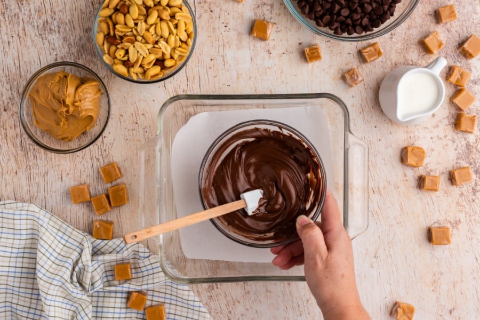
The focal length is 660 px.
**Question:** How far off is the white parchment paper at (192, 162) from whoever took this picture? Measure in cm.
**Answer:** Close to 74.6 centimetres.

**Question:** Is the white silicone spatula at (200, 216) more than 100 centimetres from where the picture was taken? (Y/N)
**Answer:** N.

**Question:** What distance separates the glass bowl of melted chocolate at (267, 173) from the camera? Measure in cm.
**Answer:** I'd say 74.3 centimetres.

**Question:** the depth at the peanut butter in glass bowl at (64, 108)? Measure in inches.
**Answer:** That's 29.3 inches.

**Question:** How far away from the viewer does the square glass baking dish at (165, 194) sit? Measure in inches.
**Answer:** It's about 29.7 inches away.

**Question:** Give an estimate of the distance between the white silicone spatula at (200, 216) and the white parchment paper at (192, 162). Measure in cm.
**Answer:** 8.3 centimetres or so.

